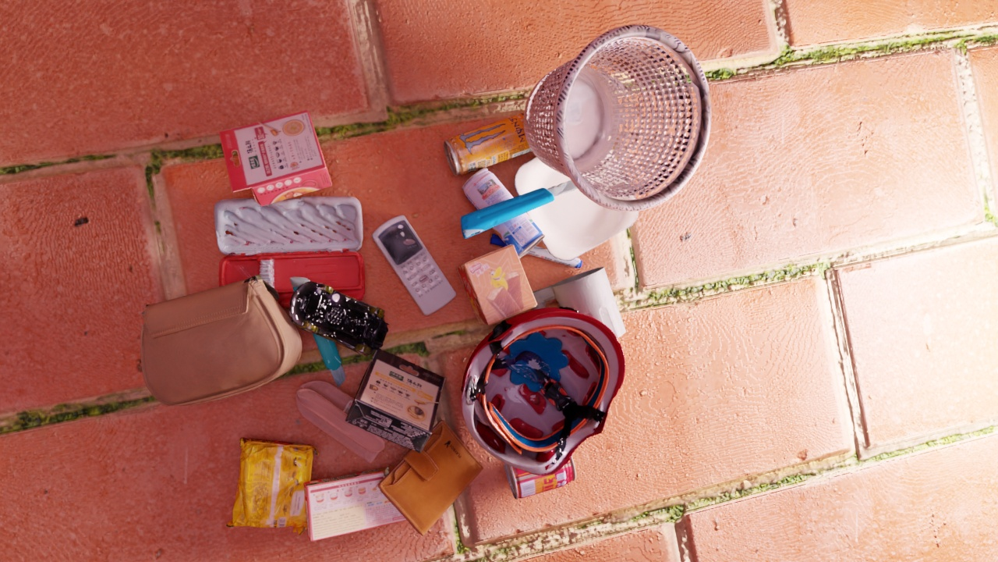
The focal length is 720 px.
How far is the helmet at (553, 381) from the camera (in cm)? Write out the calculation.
Edge pixels: (543, 307), (543, 474)
Physical span across the view ≈ 23.4 cm
Span in pixels = 474 - 307 = 167 px
Depth = focal length · physical span / span in pixels = 720 · 23.4 / 167 = 100.9 cm
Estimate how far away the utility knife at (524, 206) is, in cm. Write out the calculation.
Edge pixels: (461, 229), (571, 182)
Physical span across the view ≈ 17.1 cm
Span in pixels = √((571 - 461)² + (229 - 182)²) = 120 px
Depth = focal length · physical span / span in pixels = 720 · 17.1 / 120 = 102.6 cm
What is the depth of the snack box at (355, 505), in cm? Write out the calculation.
Edge pixels: (309, 538), (404, 517)
Physical span across the view ≈ 13.8 cm
Span in pixels = √((404 - 309)² + (538 - 517)²) = 97 px
Depth = focal length · physical span / span in pixels = 720 · 13.8 / 97 = 102.4 cm
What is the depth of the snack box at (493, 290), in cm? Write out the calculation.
Edge pixels: (484, 254), (510, 317)
Physical span across the view ≈ 9.8 cm
Span in pixels = √((510 - 484)² + (317 - 254)²) = 68 px
Depth = focal length · physical span / span in pixels = 720 · 9.8 / 68 = 103.8 cm
